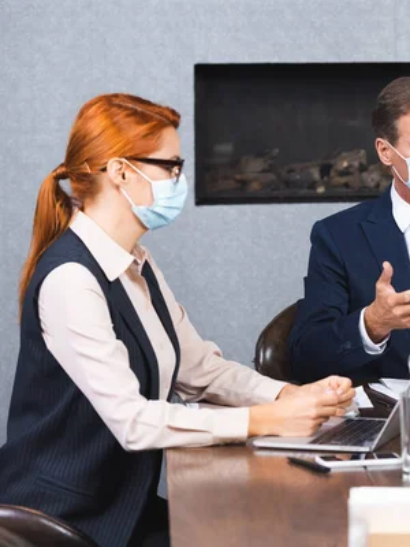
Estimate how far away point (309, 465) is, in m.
2.596
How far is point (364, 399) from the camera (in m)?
3.084
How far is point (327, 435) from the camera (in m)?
2.726
